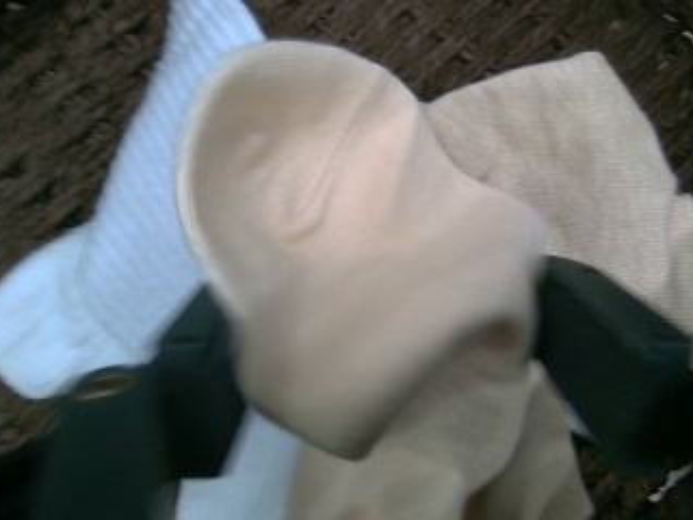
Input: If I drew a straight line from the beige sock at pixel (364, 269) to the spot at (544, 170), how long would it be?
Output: 0.076 meters
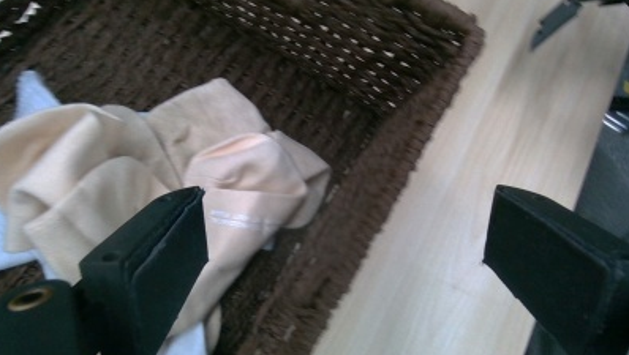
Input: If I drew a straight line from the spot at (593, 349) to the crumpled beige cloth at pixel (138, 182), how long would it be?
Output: 0.188 meters
